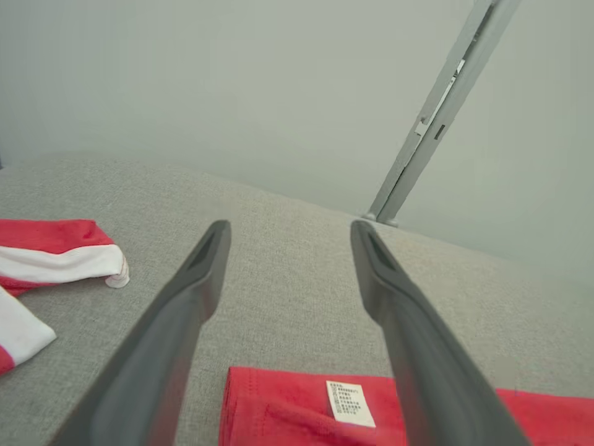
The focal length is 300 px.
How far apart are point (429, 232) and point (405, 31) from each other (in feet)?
1.610

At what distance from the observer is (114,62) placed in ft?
1.952

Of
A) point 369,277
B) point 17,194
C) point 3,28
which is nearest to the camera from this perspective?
point 369,277

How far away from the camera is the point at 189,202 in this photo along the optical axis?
0.355 m

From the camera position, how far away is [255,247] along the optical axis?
12.60 inches

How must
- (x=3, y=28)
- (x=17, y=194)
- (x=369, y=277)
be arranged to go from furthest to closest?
(x=3, y=28) → (x=17, y=194) → (x=369, y=277)

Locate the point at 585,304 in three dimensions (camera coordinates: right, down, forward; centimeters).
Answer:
(44.7, 12.7, 48.2)

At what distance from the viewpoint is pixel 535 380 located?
0.970ft

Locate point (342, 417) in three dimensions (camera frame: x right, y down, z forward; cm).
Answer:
(2.8, 11.9, 18.8)

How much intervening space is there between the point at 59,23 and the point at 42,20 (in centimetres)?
3.6

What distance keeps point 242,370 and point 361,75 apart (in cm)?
61.0

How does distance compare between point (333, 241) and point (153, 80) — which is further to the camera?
point (153, 80)

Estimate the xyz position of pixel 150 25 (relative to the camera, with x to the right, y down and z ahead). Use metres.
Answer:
(-0.291, -0.395, 0.560)

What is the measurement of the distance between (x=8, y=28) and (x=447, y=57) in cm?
91.0

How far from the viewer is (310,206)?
46.0cm

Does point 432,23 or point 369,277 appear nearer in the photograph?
point 369,277

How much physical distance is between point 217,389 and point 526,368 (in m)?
0.298

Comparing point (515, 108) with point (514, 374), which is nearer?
point (514, 374)

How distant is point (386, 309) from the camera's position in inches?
3.12

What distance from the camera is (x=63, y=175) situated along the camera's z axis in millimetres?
336

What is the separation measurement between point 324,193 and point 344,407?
0.610 meters

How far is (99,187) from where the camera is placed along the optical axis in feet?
1.086

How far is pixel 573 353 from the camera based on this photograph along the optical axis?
35.3cm
